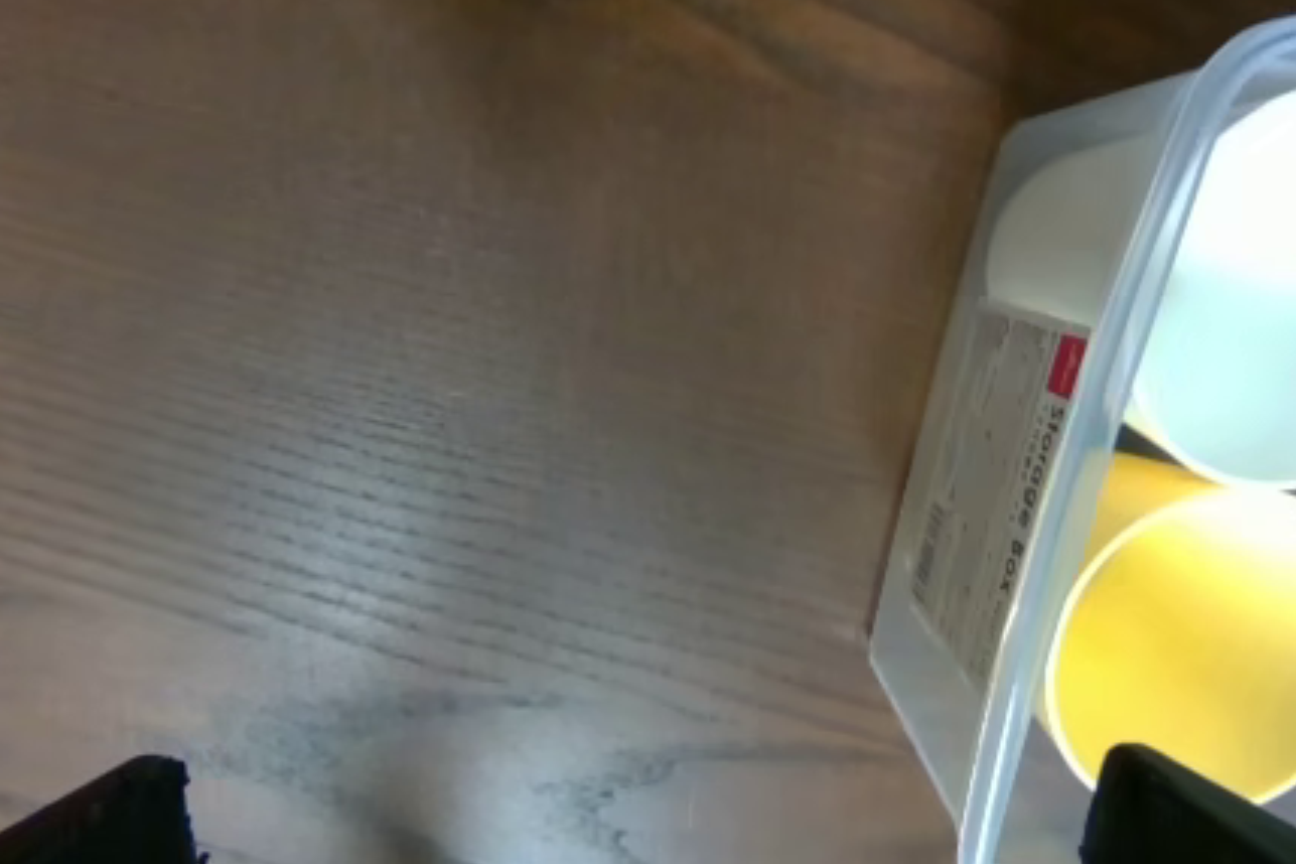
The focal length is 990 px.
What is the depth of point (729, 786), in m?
0.305
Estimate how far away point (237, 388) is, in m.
0.257
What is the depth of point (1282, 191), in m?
0.187
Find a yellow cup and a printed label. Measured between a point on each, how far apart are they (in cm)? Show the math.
Yellow cup: at (1221, 632), depth ≈ 23.9 cm
Printed label: at (1025, 357), depth ≈ 21.5 cm
Offset in the image plane ≈ 8.7 cm
Depth offset = 23.9 - 21.5 = 2.4 cm
Straight-line distance = √(offset in the image plane² + depth offset²) = √(8.7² + 2.4²) = 9.0 cm
